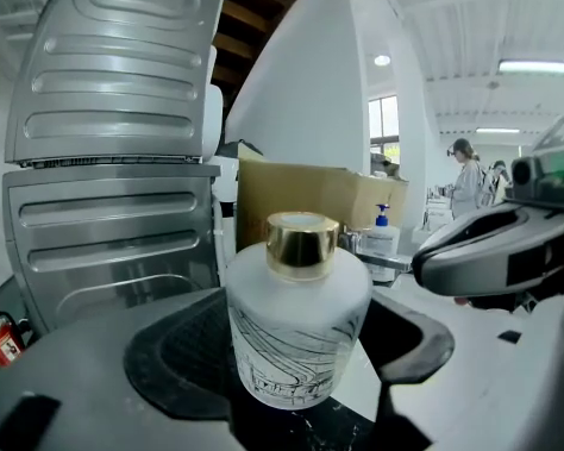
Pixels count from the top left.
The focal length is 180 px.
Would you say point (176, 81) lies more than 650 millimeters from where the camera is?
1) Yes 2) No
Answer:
2
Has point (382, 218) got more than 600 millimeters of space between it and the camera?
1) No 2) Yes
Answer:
1
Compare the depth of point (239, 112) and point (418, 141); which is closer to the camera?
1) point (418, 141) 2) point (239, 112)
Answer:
1
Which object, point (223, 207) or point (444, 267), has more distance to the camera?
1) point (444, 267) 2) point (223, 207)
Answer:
2
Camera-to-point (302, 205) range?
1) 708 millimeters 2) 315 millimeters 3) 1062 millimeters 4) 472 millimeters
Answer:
4
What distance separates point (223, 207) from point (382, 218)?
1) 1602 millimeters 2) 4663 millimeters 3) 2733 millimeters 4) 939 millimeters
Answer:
4
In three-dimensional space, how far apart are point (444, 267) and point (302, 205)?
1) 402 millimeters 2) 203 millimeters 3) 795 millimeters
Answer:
1
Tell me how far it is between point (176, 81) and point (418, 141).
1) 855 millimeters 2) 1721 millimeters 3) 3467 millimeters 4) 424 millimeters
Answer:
2
